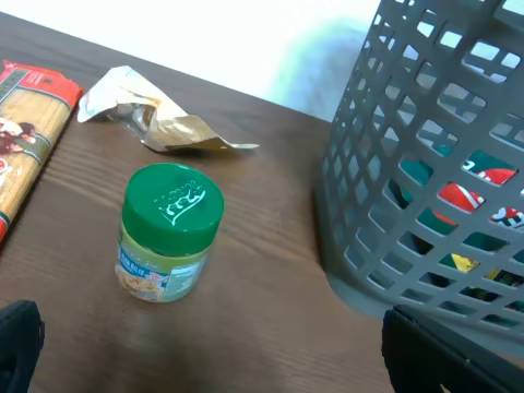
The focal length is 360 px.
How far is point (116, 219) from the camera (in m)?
0.316
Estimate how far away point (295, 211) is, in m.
0.395
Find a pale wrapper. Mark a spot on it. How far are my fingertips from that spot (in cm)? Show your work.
Where the fingertips would meet: at (208, 322), depth ≈ 9.5 cm
Pale wrapper: at (123, 96), depth ≈ 40.7 cm
Ahead = object depth − fingertip depth = 40.7 − 9.5 = 31.2 cm
Right of the fingertips ≈ -10.0 cm
Down from the fingertips ≈ -14.9 cm
Distance = √(ahead² + right² + down²) = √(31.2² + (-10.0)² + (-14.9)²) = 36.0 cm
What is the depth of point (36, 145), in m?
0.326
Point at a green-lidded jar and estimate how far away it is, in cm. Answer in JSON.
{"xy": [174, 200], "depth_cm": 22.7}
